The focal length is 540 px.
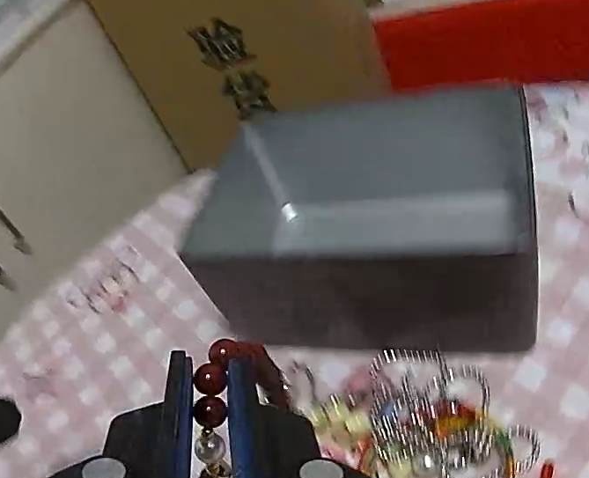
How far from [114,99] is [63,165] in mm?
209

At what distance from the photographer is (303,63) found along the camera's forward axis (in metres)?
0.98

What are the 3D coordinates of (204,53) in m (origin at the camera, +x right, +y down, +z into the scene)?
(-0.162, -0.351, 0.976)

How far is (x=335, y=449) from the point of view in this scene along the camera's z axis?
0.676 feet

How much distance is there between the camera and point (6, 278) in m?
0.74

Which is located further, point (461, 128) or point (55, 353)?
point (55, 353)

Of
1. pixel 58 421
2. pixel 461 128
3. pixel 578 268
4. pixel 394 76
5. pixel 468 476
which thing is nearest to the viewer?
pixel 468 476

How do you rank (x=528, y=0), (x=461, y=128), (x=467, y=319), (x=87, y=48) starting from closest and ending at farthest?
(x=467, y=319)
(x=461, y=128)
(x=87, y=48)
(x=528, y=0)

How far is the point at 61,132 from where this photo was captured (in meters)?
0.88

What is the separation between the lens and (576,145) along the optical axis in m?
0.27

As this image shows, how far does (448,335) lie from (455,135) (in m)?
0.10

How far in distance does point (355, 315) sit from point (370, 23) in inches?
43.04

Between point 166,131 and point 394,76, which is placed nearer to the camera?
point 166,131

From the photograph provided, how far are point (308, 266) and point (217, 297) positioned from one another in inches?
2.16

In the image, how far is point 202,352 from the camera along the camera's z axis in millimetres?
271

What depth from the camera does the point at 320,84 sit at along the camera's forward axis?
1004mm

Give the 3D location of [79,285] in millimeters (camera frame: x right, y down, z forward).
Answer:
(-144, 32, 345)

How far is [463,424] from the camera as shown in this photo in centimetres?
18.7

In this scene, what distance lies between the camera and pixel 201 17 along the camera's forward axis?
36.24 inches

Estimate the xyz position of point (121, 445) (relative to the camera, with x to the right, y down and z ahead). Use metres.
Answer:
(-0.028, 0.035, 0.082)

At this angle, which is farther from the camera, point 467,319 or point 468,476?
point 467,319

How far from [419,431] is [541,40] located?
1249mm

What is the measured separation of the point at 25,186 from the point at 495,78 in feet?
3.64
